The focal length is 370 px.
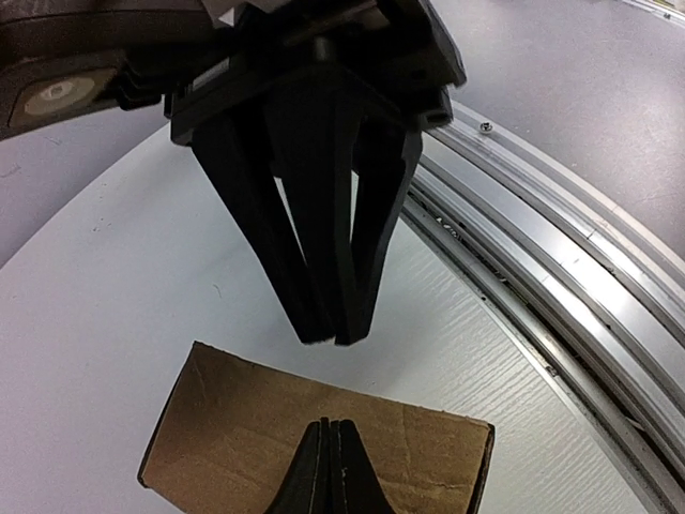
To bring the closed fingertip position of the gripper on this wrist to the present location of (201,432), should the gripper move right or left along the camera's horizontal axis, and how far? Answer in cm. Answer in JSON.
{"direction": "left", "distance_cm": 4.4}

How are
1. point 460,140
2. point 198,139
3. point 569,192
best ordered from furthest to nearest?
point 460,140, point 569,192, point 198,139

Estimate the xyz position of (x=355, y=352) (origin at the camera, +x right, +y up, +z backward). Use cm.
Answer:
(1.5, -6.3, -21.8)

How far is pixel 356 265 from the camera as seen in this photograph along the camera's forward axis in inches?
4.81

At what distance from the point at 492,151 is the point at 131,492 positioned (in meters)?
0.377

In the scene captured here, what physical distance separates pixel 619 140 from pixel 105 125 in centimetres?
68.2

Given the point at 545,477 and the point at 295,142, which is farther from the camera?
the point at 545,477

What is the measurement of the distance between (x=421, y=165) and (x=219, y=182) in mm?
202

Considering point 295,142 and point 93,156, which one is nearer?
point 295,142

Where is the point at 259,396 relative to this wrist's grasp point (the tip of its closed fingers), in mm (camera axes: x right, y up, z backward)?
(-23, 5, -18)

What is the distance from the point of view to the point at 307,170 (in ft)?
0.309

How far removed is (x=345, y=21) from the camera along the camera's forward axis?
84 mm

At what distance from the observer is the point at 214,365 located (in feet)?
0.403

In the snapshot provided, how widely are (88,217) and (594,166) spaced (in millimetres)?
595

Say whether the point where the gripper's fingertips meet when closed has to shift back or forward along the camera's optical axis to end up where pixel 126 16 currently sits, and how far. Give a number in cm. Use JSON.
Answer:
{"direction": "back", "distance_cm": 4.3}

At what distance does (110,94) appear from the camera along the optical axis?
78 millimetres

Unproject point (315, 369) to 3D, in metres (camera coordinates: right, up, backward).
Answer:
(-0.011, -0.074, -0.220)

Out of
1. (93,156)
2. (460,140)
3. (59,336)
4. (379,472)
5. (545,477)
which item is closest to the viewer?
(379,472)

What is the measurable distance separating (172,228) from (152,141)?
241mm

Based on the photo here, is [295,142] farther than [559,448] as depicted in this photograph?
No

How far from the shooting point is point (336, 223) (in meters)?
0.098

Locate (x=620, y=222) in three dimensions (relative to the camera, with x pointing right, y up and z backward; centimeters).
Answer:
(18.9, 1.9, -18.7)

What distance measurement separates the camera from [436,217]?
254 millimetres

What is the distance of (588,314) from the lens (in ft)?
0.556

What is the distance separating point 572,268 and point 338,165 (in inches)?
6.83

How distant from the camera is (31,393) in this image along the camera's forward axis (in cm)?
29.2

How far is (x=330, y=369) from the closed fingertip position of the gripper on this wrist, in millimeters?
126
